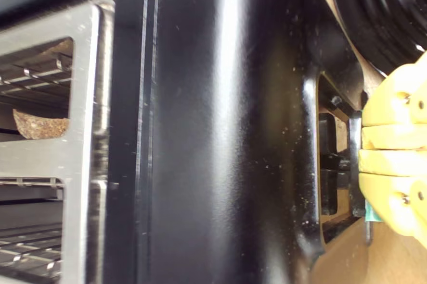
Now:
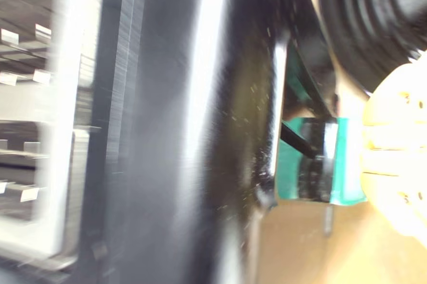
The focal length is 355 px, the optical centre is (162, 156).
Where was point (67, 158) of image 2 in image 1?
[88, 216]
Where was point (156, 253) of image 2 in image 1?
out of view
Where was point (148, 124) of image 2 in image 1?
[171, 180]
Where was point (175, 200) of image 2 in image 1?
[211, 264]
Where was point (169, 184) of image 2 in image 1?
[202, 246]
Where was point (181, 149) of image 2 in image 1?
[211, 207]
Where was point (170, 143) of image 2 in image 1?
[198, 200]
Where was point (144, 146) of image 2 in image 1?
[170, 204]
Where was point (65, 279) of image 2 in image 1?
out of view
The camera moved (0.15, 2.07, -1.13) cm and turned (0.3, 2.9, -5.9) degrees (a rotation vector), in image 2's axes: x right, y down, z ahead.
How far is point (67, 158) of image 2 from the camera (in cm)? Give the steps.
In image 1: (88, 216)
Lens distortion: small
Corrected for the turn = (88, 216) rotated by (-0.3, -2.9, 5.9) degrees = (63, 210)
Disparity in y = 210 - 158 = 52 px
Pixels from centre = 210 - 156 = 54 px
Depth = (focal length * move down - pixels from centre * move ahead) / disparity = (355 * 2.07 - 54 * (-1.13)) / 52 = (734.85 - (-61.02)) / 52 = 795.87 / 52 = 15.3 cm
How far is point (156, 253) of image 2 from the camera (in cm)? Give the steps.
In image 1: out of view, so can't triangulate
Depth ~ 13.0 cm
